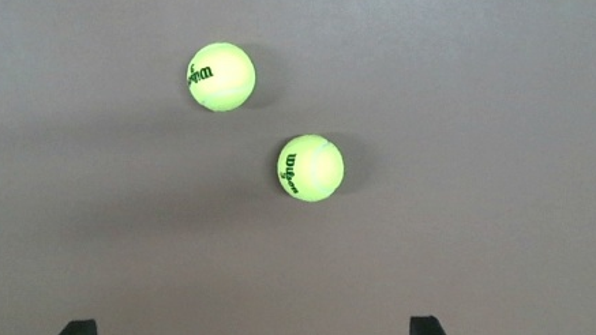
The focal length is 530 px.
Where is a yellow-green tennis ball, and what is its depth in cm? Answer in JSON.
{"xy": [221, 75], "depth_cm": 50.2}
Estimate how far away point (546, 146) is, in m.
0.569
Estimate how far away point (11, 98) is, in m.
0.575
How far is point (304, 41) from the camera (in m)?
0.557
